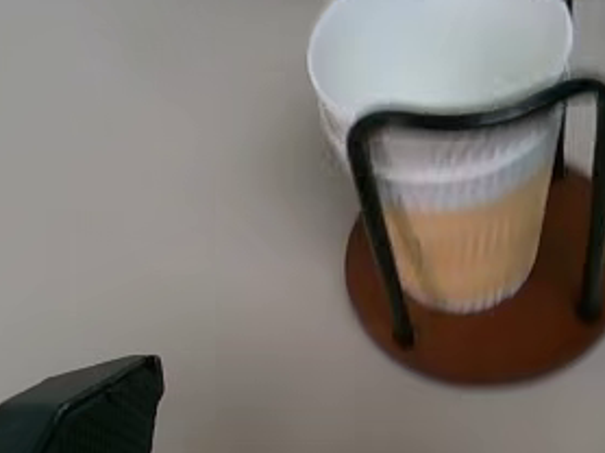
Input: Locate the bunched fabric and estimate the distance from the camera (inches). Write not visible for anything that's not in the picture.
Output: not visible
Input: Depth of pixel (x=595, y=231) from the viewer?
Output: It's about 10.2 inches away.
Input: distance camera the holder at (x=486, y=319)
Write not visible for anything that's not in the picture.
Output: I'd estimate 11.6 inches.
